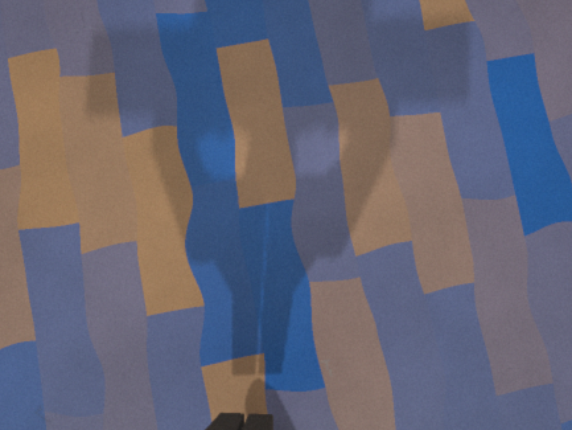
What depth would a depth sensor at the camera report for the surface at (103, 311), in inches?
=> 5.5 inches from the camera.
What's the distance from my viewpoint to the surface at (168, 364), in inches?
=> It's about 5.3 inches away.
What's the range from the camera to the surface at (378, 41), in inches?
=> It's roughly 5.8 inches from the lens.
Give the depth of the surface at (321, 156) relative to the camera. Report lengths in inches.
=> Estimated at 5.6 inches.
If I'm looking through this camera, how far away is the surface at (313, 131), in inches?
=> The surface at (313, 131) sits about 5.7 inches away.
Depth of the surface at (492, 340) from the viewer, in inches?
=> The camera is 5.2 inches from the surface at (492, 340).
How far is the surface at (300, 15) from where the picture was taken, in inches?
=> It's 5.9 inches away.
Tell me the distance between the surface at (300, 15) and the surface at (168, 364). Report lengths in inches.
=> Best guess: 4.9 inches.
